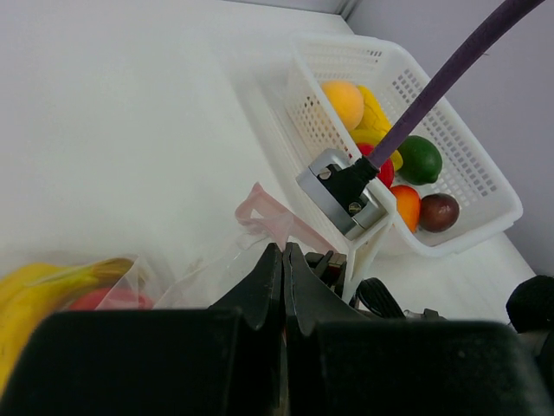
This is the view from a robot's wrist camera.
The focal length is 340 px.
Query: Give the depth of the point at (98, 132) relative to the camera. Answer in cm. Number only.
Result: 37.4
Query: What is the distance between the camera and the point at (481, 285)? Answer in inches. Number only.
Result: 20.2
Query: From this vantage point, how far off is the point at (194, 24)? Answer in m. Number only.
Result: 0.539
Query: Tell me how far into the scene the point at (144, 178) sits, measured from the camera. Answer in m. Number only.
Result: 0.370
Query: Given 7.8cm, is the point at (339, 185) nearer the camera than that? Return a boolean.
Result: False
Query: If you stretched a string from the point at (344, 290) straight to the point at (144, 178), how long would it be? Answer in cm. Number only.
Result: 28.8
